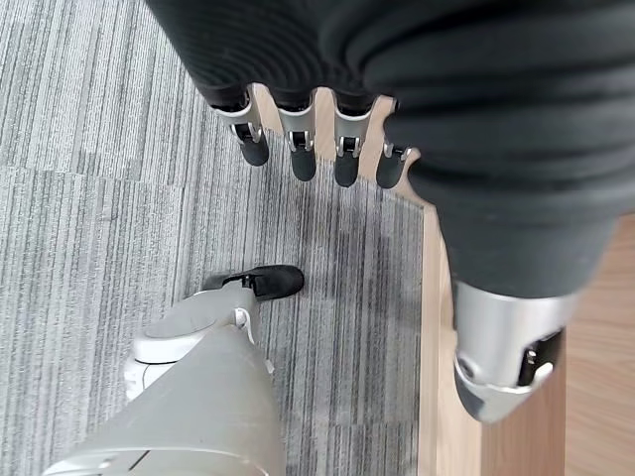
distance to pixel column 122, row 339 minus distance to pixel column 306, row 109:
38 centimeters
pixel column 322, row 304 depth:
62 centimeters
measured depth of pixel column 17, row 438:
47 centimeters
deeper object, pixel column 104, row 168 vs pixel column 222, row 43:
pixel column 104, row 168
straight-line distance pixel column 17, row 438 to pixel column 306, row 109:
66 centimeters
